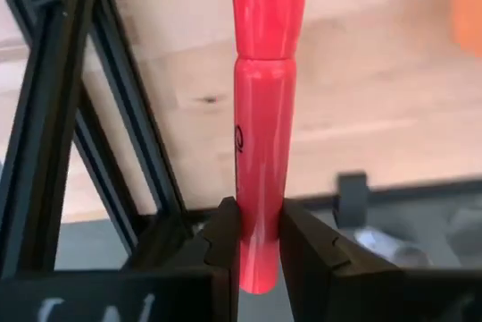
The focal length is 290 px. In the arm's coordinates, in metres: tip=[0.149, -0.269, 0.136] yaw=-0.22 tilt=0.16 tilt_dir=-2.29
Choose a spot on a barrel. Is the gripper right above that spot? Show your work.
Barrel: at (258, 193)
Where the gripper would land: (261, 214)
Offset right in the picture ~ -0.002 m
Offset up in the picture ~ 0.019 m
Picture right, in the arm's axes = (cos(yaw), sin(yaw)) = (cos(-0.22), sin(-0.22)) = (0.976, -0.218)
Picture up, in the arm's axes = (-sin(yaw), cos(yaw)) = (0.218, 0.976)
Move = offset right * picture right + offset up * picture up = -0.002 * (0.976, -0.218) + 0.019 * (0.218, 0.976) = (0.002, 0.019) m
New position = tip + move = (0.149, -0.269) + (0.002, 0.019) = (0.151, -0.250) m
Length of the move = sqrt(0.002**2 + 0.019**2) = 0.019 m
Lined up (within 0.02 m)? 0.019 < 0.02, so yes
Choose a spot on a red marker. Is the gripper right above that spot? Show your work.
Red marker: at (264, 134)
Where the gripper would land: (261, 214)
Offset right in the picture ~ -0.001 m
Offset up in the picture ~ 0.038 m
Picture right, in the arm's axes = (cos(yaw), sin(yaw)) = (cos(-0.22), sin(-0.22)) = (0.976, -0.218)
Picture up, in the arm's axes = (-sin(yaw), cos(yaw)) = (0.218, 0.976)
Move = offset right * picture right + offset up * picture up = -0.001 * (0.976, -0.218) + 0.038 * (0.218, 0.976) = (0.007, 0.037) m
New position = tip + move = (0.149, -0.269) + (0.007, 0.037) = (0.156, -0.232) m
Length of the move = sqrt(0.007**2 + 0.037**2) = 0.038 m
Lined up (within 0.02 m)? 0.038 >= 0.02, so no
